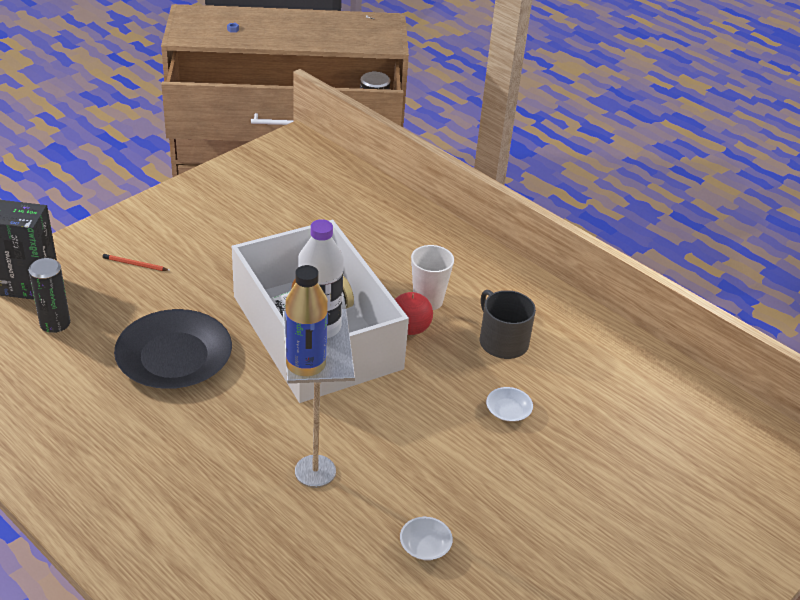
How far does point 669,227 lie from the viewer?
3712 millimetres

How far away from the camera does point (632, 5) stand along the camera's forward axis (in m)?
4.960

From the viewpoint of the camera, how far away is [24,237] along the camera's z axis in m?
1.940

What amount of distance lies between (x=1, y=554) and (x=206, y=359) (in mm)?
993

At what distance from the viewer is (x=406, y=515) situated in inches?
67.55

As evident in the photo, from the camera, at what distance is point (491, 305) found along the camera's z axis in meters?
2.013

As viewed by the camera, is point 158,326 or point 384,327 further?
point 158,326

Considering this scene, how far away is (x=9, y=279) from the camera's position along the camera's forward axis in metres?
2.008

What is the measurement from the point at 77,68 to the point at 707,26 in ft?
8.698

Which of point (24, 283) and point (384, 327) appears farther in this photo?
point (24, 283)

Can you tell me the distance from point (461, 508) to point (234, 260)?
0.621m

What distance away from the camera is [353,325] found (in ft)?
6.666

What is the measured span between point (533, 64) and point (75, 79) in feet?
5.861

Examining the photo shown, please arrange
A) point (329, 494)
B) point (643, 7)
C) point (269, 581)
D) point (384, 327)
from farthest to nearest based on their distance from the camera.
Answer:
point (643, 7) > point (384, 327) > point (329, 494) > point (269, 581)

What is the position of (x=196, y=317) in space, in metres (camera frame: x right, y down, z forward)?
(-0.365, 0.031, 2.000)

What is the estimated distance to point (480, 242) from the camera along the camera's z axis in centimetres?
224.7

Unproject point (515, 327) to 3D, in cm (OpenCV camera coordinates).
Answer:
(20.1, 4.8, 194.5)
